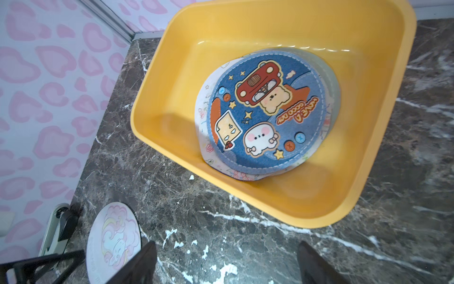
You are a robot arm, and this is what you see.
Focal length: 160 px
So is the dark blue coaster at (267, 110) left of the fingers, or right of them? Tell me briefly.
Answer:
For the dark blue coaster at (267, 110), it's right.
Distance the end effector must still advance to come level with the dark blue coaster at (267, 110)? Tell me briefly.
Answer:
The dark blue coaster at (267, 110) is 16.9 cm ahead.
If I want the jaws centered on the dark blue coaster at (267, 110) vertically in the wrist view, how far up or down do I go? Tell me briefly.
Answer:
A correction of 2.2 cm up.
